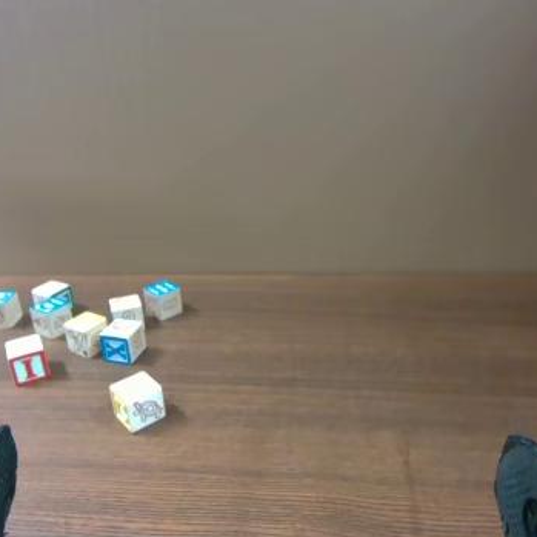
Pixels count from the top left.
The cream cube located at (x=85, y=328) is approximately 4 centimetres in width.
In camera coordinates, the cream cube located at (x=85, y=328) has a depth of 47 centimetres.
